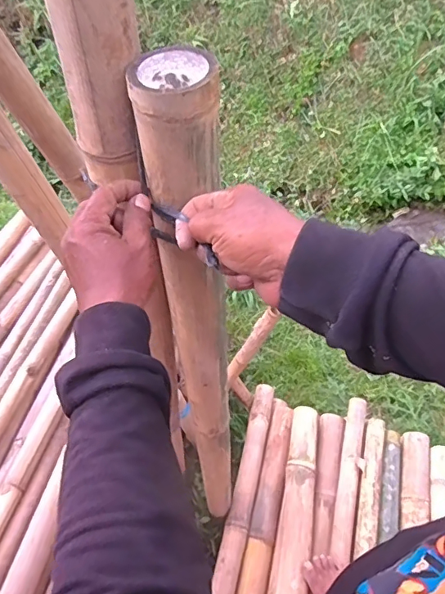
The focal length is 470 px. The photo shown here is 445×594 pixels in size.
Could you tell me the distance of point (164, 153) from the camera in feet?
1.28

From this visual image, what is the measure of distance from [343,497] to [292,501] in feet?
0.51

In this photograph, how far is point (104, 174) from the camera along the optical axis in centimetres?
44.6

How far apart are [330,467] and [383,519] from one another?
199mm

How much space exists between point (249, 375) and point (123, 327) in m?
1.78

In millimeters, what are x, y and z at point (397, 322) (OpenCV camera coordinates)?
(113, 17, 307)

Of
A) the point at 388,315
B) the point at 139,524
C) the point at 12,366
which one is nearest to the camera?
the point at 139,524

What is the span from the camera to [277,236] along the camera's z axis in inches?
12.63

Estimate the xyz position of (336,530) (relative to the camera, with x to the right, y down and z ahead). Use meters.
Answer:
(0.322, 0.658, 1.335)

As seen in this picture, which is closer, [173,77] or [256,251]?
[256,251]

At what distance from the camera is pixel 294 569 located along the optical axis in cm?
125.5

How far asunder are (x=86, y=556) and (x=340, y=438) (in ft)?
4.51

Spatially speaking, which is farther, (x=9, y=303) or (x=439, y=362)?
(x=9, y=303)

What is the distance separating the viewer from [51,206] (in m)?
0.64

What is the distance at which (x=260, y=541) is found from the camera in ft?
4.55

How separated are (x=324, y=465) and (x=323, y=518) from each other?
0.501 feet

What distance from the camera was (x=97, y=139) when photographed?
416 mm

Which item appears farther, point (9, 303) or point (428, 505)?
point (9, 303)

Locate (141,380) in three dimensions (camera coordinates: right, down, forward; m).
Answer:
(-0.058, 0.060, 0.342)

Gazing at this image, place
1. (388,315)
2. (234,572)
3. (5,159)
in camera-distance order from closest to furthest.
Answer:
(388,315)
(5,159)
(234,572)

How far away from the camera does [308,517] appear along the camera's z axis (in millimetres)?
1342

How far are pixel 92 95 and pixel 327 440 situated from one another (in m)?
1.37

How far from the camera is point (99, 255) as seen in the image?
14.81 inches
